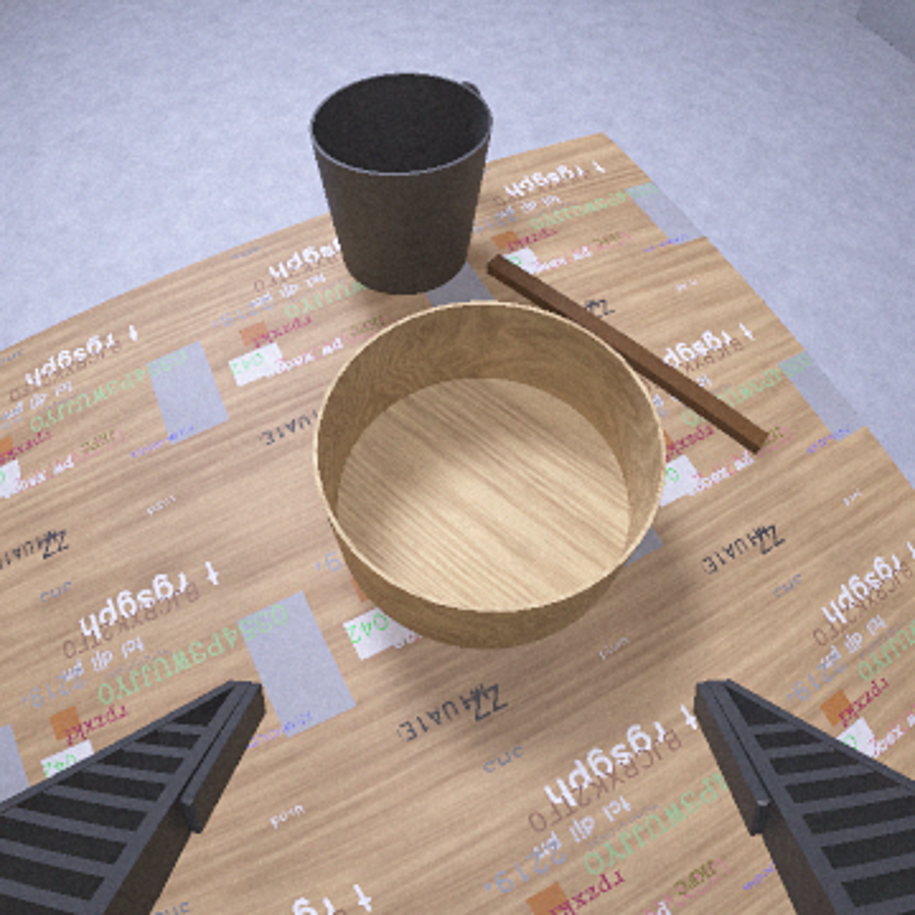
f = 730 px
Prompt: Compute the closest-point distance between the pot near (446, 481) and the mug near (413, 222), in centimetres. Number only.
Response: 5.9

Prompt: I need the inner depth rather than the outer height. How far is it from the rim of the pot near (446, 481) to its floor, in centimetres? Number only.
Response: 6.1

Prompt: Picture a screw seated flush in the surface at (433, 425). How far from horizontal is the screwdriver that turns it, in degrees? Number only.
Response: 90

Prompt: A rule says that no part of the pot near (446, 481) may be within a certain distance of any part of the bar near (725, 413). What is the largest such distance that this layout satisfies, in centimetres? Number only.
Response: 4.4

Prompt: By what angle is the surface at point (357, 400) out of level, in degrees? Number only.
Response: 89

